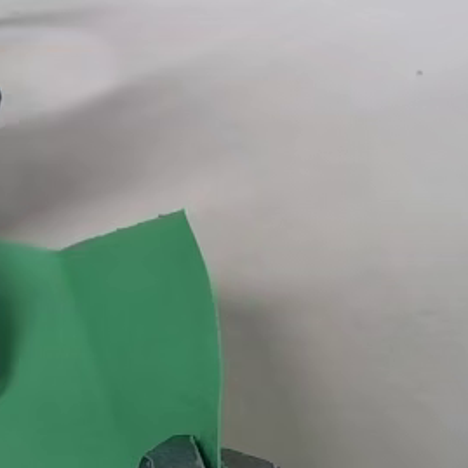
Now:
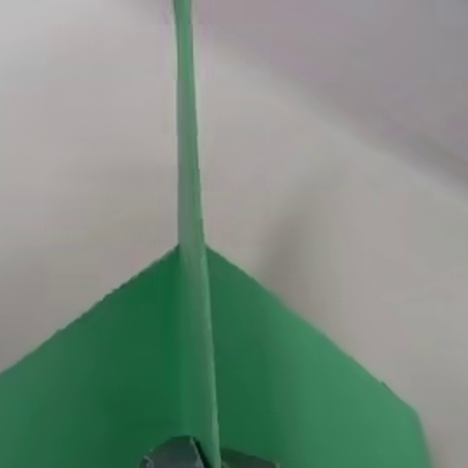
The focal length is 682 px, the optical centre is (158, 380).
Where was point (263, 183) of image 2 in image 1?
out of view
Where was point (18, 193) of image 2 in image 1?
out of view
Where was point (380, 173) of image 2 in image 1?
out of view
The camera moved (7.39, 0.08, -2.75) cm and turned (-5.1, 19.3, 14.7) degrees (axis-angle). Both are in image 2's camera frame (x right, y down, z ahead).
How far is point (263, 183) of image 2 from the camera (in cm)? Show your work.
Same point in image 1: out of view, so can't triangulate
Estimated depth ≈ 17.9 cm
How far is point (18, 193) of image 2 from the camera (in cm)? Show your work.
Same point in image 1: out of view, so can't triangulate
Estimated depth ≈ 18.2 cm
